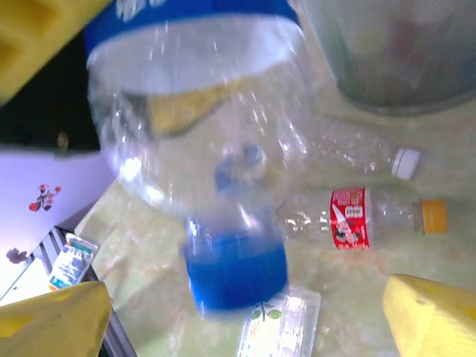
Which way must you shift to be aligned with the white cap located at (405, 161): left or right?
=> The answer is right.
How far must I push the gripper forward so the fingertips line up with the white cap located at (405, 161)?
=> Approx. 20.6 cm.
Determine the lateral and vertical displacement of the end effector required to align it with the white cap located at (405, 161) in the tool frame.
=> Go 16.8 cm right and 3.5 cm down.
